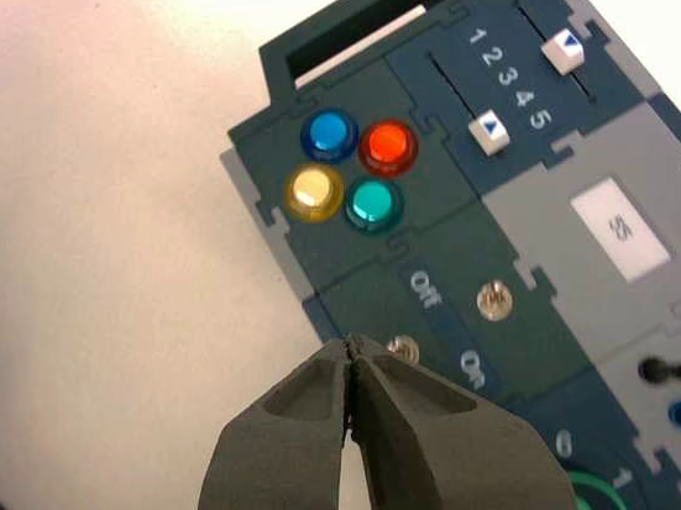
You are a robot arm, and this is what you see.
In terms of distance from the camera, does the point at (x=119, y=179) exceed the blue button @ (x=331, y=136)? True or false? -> True.
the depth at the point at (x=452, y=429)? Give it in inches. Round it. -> 3 in.
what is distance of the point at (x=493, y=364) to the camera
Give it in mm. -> 260 mm.
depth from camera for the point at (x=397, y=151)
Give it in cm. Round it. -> 28 cm.
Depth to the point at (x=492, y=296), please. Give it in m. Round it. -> 0.27 m.
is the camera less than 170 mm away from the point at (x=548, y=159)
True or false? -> False.
